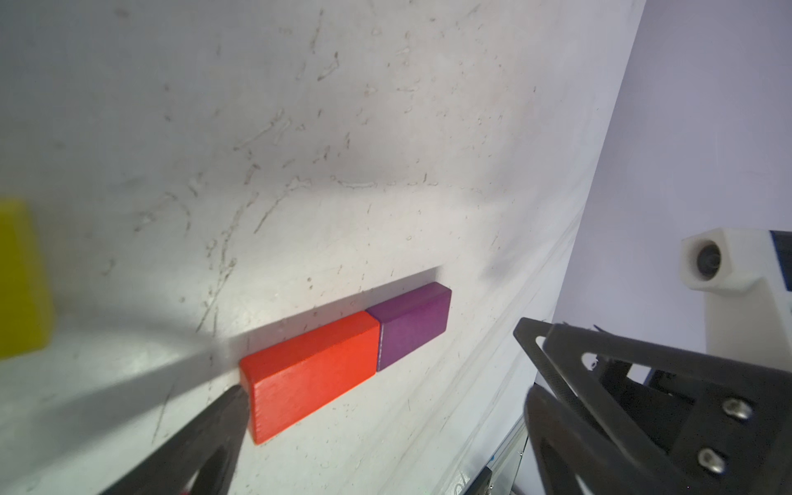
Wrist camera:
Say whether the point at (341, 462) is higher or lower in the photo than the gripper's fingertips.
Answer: lower
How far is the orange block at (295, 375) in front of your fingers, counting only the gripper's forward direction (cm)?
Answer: about 1.2 cm
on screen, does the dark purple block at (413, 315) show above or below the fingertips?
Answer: above
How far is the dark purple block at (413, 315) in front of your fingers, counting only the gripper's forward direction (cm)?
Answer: about 5.7 cm
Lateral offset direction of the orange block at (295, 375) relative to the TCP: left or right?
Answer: left
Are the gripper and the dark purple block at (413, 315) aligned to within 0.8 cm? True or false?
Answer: false
